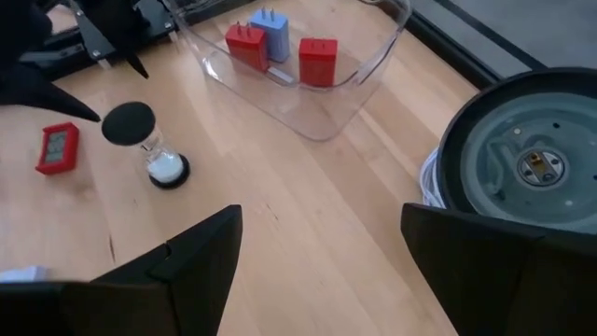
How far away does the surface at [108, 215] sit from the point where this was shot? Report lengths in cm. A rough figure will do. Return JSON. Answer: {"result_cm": 33}
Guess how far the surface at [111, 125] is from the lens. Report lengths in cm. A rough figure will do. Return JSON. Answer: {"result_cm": 27}
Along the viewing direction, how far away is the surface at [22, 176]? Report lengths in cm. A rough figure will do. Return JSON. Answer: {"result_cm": 36}
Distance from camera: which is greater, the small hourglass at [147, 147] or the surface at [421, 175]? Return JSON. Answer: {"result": "surface at [421, 175]"}
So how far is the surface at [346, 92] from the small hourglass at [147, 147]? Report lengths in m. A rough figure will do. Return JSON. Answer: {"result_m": 0.25}
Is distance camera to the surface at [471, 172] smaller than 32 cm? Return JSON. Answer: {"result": true}
